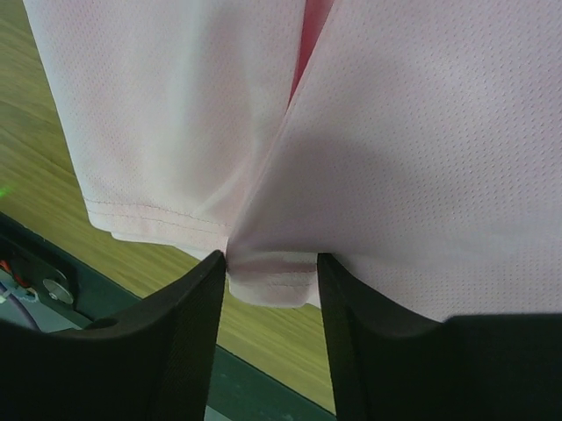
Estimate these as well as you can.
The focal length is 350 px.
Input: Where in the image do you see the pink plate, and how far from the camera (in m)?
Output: no pink plate in this image
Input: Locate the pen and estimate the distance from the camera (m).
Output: no pen in view
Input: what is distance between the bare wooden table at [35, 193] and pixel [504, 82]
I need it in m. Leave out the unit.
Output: 0.254
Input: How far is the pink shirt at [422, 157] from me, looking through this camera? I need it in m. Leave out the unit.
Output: 0.098
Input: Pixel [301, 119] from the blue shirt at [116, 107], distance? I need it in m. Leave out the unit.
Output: no blue shirt in view
